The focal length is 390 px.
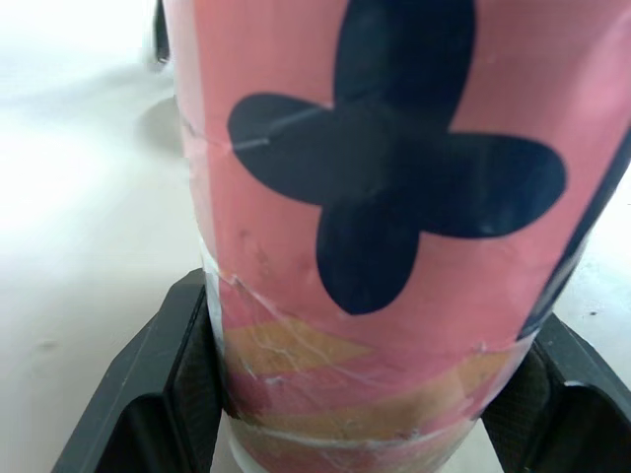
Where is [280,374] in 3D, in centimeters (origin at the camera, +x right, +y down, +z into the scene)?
(-0.5, 2.1, 5.8)

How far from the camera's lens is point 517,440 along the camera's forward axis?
6.7 cm

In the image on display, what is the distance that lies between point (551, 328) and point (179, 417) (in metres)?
0.064

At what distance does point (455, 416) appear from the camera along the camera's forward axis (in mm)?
61

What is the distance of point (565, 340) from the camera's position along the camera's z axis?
65 millimetres

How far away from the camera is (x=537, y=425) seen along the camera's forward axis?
62 millimetres

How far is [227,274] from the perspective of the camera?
5.6 centimetres

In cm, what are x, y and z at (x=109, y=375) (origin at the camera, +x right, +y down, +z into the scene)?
(-3.2, 2.1, 5.9)

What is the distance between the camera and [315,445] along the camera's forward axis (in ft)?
0.206

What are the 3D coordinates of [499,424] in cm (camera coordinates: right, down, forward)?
(3.4, 3.5, 7.2)

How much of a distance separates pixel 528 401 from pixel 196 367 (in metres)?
0.056

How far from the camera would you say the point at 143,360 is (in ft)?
0.198

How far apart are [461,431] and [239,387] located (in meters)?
0.039

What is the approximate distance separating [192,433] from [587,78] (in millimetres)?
73

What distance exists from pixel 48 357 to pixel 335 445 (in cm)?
8.2

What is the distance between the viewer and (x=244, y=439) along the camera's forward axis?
0.242 feet

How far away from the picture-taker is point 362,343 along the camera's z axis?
0.176ft

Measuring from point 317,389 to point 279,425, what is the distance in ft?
0.040
